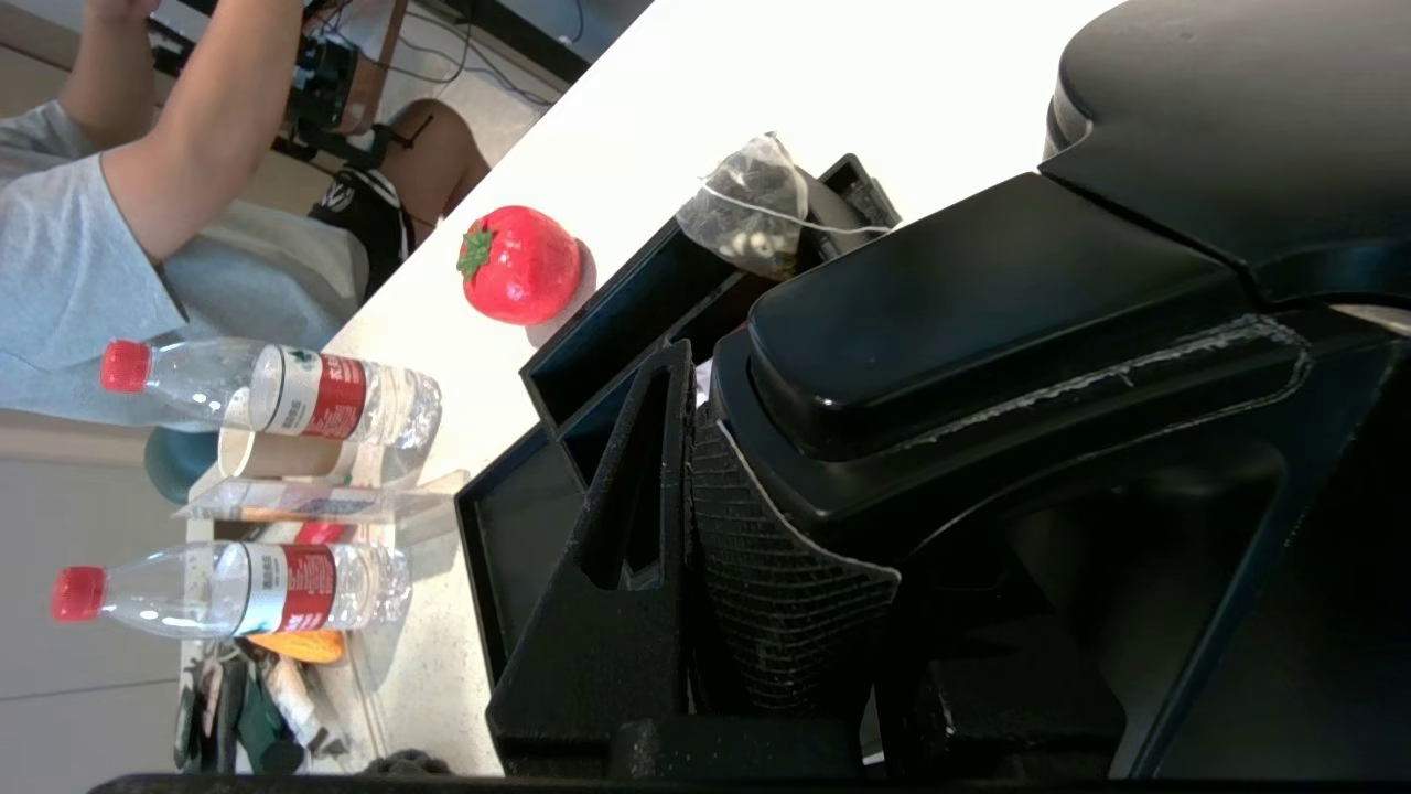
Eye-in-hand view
Check whether the tea bag measures more than 0.03 m from side to side.
(A) No (B) Yes
-> B
What depth would a depth sensor at the camera report for the tea bag?
(A) 1.131 m (B) 0.263 m (C) 0.546 m (D) 0.127 m
-> B
